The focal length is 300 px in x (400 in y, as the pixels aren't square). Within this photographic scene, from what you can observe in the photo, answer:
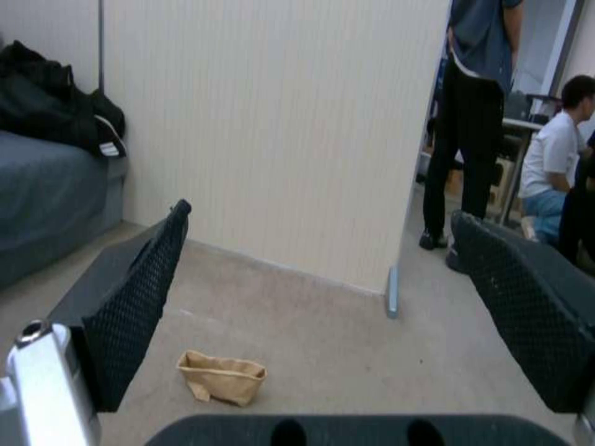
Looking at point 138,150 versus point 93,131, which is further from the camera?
point 138,150

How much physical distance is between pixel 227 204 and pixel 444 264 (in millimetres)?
1275

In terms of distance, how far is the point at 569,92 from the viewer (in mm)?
2375

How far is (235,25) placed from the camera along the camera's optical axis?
1152 mm

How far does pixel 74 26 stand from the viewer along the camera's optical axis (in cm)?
121.6

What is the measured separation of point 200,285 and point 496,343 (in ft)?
3.74

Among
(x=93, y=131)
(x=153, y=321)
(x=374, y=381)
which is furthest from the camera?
(x=93, y=131)

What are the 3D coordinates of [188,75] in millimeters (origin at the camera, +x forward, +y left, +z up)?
(1211, 444, 444)

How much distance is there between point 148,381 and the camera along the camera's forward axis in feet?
2.38

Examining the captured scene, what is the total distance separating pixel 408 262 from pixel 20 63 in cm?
184.6

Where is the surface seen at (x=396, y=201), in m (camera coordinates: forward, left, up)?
(1.225, -0.393, 0.069)

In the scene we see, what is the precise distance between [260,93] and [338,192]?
42.7 centimetres

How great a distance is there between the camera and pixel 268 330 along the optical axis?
97.3cm

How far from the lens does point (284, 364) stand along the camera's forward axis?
0.86m

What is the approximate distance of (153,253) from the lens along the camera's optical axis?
8.6cm

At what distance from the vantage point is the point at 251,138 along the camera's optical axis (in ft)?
4.06

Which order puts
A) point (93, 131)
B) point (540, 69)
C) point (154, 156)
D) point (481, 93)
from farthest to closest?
point (540, 69) > point (481, 93) > point (154, 156) > point (93, 131)

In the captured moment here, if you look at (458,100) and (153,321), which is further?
(458,100)

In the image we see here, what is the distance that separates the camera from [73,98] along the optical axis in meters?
1.15

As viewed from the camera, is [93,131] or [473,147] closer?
[93,131]

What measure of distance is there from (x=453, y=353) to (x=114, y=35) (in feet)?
5.20

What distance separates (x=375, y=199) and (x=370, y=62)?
15.40 inches

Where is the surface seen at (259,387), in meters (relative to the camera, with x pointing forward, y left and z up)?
(0.777, 0.102, -0.314)
